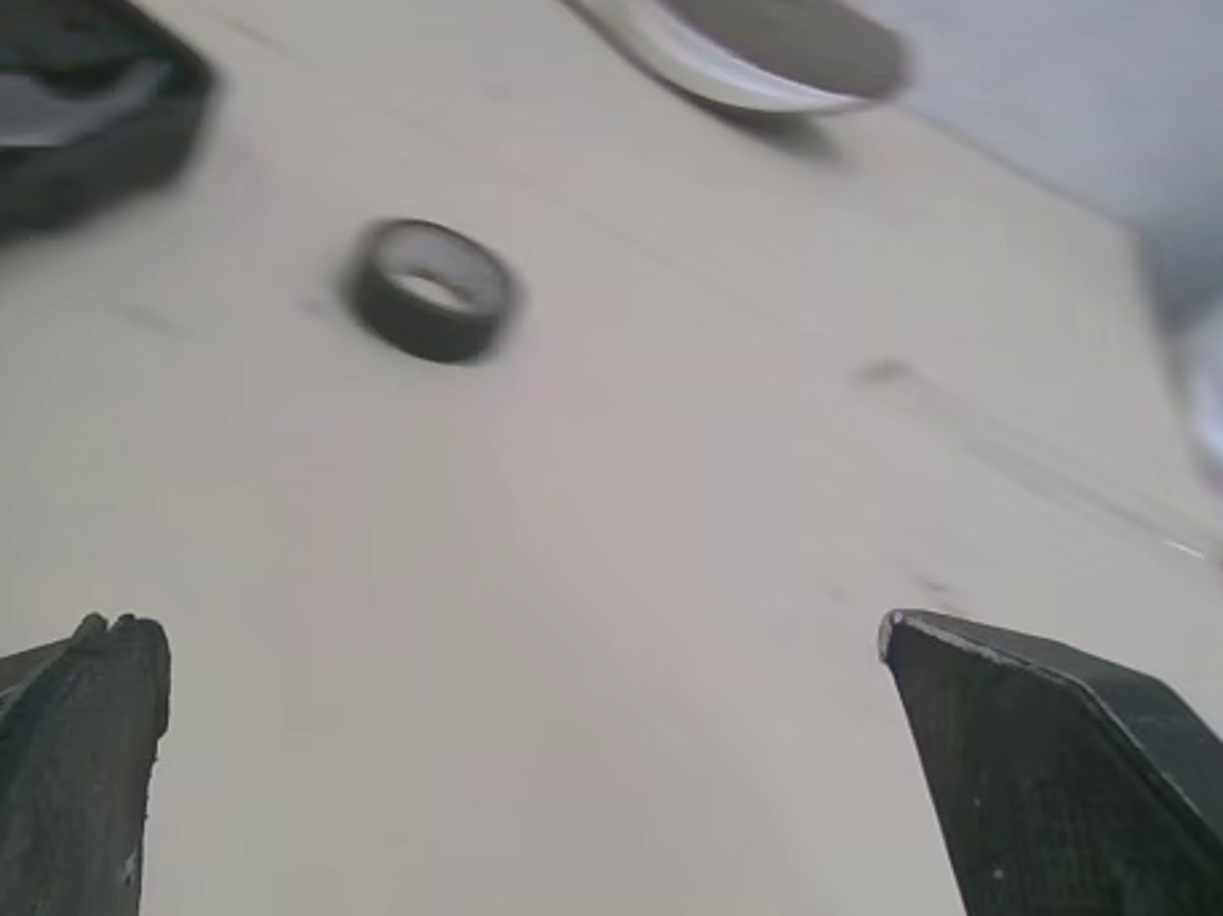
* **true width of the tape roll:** 4.5 centimetres.
